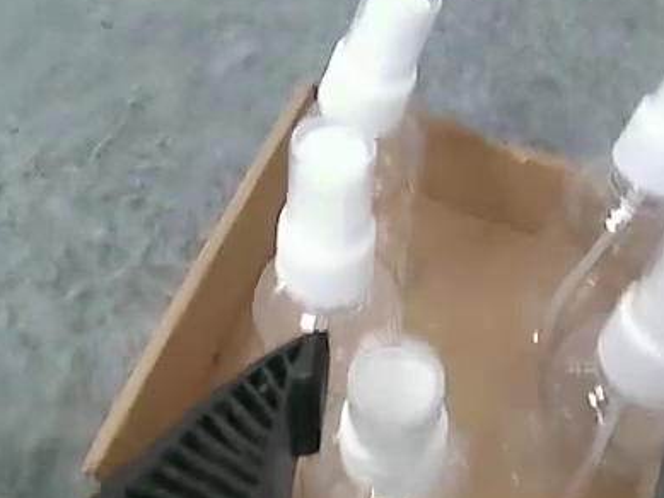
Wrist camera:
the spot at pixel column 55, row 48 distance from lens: 45.2 centimeters
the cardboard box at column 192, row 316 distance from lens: 30.0 centimeters
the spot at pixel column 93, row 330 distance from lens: 35.9 centimeters
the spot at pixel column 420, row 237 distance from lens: 38.1 centimeters
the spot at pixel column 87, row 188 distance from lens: 40.3 centimeters
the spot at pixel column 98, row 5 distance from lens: 46.6 centimeters
